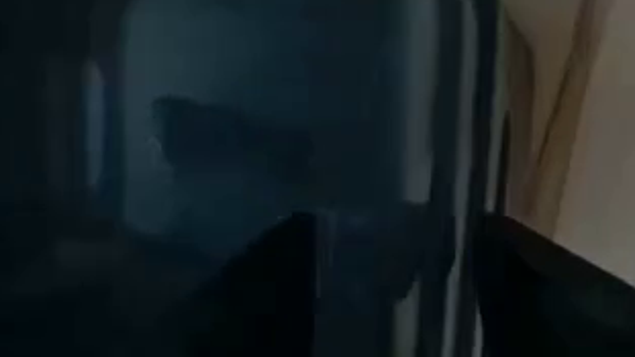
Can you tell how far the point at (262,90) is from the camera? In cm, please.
22.1 centimeters
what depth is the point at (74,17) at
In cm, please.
23.5 centimeters
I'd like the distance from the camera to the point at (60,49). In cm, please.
23.7 centimeters
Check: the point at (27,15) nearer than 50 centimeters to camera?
Yes
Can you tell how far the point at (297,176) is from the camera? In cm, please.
22.1 centimeters
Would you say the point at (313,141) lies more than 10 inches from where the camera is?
No
